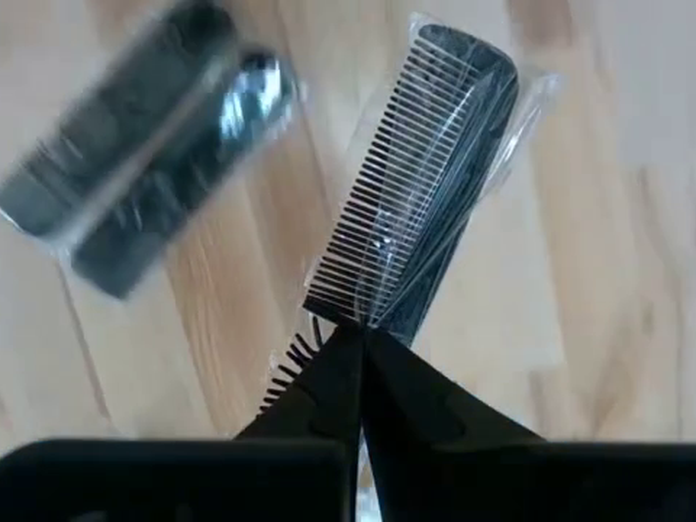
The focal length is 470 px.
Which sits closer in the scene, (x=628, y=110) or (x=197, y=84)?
(x=197, y=84)

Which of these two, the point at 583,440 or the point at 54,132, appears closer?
the point at 54,132

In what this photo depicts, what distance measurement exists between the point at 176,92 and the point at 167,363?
120mm

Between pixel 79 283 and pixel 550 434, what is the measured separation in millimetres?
239

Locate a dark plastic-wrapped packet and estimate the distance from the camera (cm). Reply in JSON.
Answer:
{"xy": [141, 145], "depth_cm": 19.6}

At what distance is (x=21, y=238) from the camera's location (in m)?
0.193

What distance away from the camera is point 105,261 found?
200mm

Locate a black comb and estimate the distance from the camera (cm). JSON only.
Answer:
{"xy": [422, 173], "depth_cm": 10.6}

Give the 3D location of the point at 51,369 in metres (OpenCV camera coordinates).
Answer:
(-0.134, 0.049, 0.202)

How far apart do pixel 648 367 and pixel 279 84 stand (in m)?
0.229

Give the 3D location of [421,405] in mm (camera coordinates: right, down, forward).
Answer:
(10, 21, 69)

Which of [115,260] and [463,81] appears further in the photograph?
[115,260]

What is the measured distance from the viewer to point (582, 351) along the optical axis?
24.2cm

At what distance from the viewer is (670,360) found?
0.250m

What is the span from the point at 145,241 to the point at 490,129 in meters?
0.154

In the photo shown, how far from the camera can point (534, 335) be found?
23.7 cm

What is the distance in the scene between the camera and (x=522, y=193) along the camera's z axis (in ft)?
0.743

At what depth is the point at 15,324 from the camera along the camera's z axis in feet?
0.646

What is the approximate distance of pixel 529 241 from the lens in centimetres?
23.0
